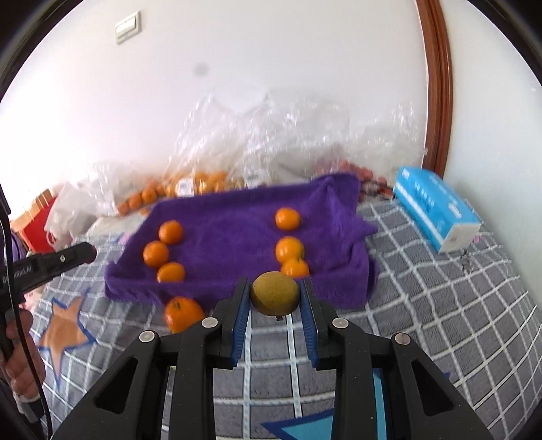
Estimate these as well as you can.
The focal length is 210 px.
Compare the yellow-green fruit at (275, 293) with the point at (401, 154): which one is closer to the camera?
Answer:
Pretty sure it's the yellow-green fruit at (275, 293).
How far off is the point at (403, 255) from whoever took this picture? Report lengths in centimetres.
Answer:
Close to 23.8 centimetres.
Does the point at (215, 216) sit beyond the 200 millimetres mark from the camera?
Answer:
Yes
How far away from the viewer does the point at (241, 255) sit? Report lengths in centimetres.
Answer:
Roughly 27.8 centimetres.
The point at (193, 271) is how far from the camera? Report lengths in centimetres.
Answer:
Estimated at 26.2 centimetres.
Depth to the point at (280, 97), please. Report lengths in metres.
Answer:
I'd say 0.408 metres.
